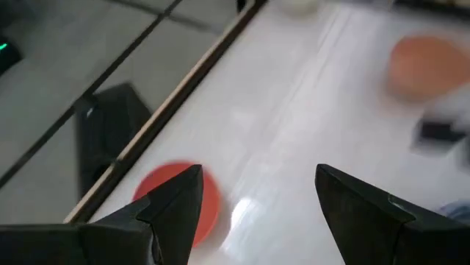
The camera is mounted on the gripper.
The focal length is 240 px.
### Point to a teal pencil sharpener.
I can't tell, because I don't see any teal pencil sharpener.

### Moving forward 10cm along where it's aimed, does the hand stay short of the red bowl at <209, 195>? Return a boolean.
true

